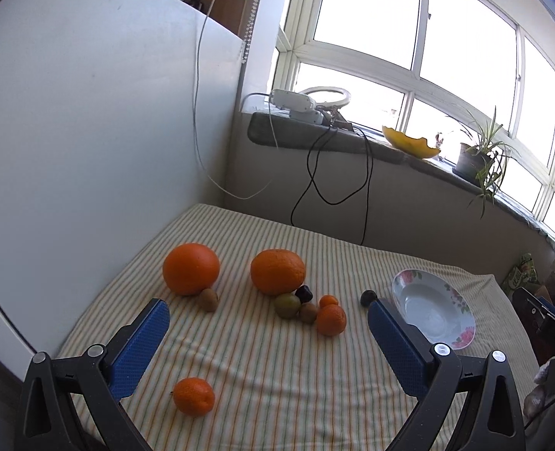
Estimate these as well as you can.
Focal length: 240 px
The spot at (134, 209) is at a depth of 11.6 inches.
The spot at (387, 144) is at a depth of 22.9 inches.
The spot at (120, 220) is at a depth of 10.6 inches.
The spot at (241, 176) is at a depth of 25.6 inches.
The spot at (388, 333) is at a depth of 3.2 inches.
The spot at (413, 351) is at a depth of 2.5 inches.
